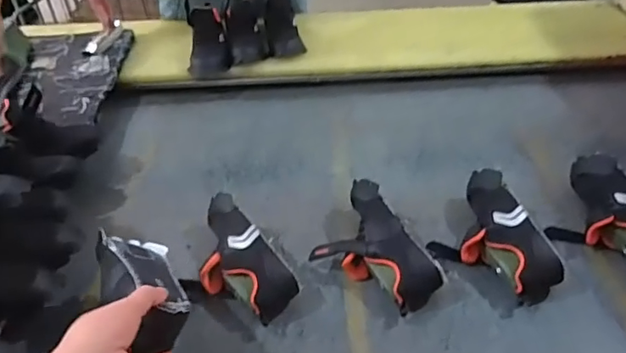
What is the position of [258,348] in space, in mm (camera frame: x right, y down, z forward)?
(-68, 214, 655)

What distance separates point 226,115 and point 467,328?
0.63 m

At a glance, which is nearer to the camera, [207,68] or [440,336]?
[440,336]

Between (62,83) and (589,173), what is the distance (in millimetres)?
965

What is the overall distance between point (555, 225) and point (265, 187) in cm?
46.6

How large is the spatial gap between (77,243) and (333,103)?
57.7cm

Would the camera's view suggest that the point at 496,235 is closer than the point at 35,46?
Yes

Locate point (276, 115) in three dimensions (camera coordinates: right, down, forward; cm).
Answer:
(-7.4, -12.2, 105.8)

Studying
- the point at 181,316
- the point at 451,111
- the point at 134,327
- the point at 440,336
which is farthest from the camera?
the point at 451,111

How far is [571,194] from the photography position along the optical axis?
2.852 ft

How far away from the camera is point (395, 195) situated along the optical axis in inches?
34.24

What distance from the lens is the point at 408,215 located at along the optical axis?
83.0cm

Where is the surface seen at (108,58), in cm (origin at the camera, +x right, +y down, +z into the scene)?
(-43.8, -25.2, 112.7)

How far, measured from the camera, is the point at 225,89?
1128 mm

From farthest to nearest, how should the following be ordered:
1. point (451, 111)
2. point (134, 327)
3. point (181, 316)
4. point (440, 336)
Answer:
1. point (451, 111)
2. point (440, 336)
3. point (181, 316)
4. point (134, 327)

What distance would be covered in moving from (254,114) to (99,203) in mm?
356

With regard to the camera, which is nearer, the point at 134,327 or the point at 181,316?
the point at 134,327

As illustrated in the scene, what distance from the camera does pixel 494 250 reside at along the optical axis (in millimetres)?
713

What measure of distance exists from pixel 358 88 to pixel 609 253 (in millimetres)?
586

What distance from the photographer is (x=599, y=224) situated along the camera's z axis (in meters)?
0.74

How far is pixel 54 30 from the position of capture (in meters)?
1.24

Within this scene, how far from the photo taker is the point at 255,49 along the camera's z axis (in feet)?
3.70

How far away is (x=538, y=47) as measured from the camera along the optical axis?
117.3 cm
